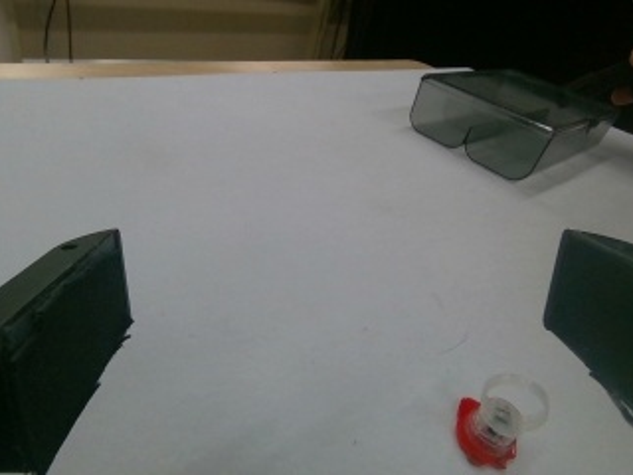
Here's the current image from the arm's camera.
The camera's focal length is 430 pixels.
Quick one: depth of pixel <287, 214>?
24.7 cm
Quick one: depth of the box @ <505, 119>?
36.2 cm
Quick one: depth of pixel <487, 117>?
36.9 cm
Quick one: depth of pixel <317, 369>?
16.6 cm
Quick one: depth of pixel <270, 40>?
172.2 cm
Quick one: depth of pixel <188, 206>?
23.1 cm
